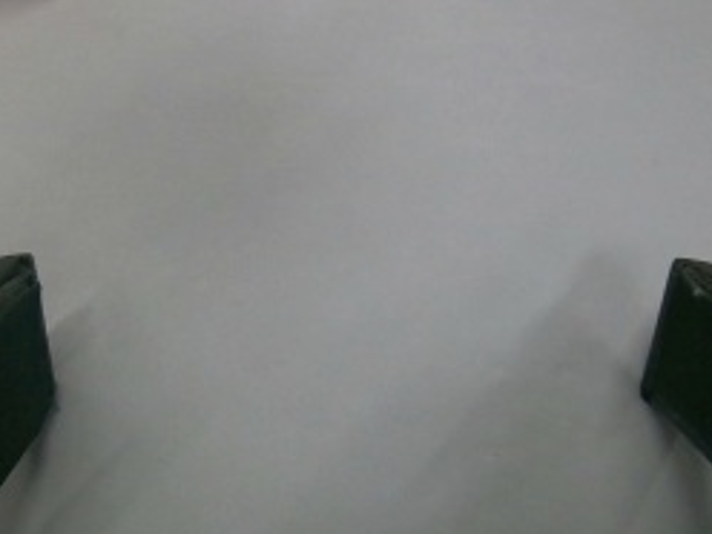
Depth-wise, the surface at (216,403) or the surface at (420,61): which comes first? Answer in a sentence. -> The surface at (216,403) is the nearer one.
What's the difference between how far the surface at (12,10) is and how far the surface at (167,403) is from the camera? (Unit: cm) Answer in a sentence. -> The surface at (12,10) is farther by 3.3 cm.
Find the depth of the surface at (279,236). (Unit: cm) Answer in a sentence. -> That's 11.0 cm.
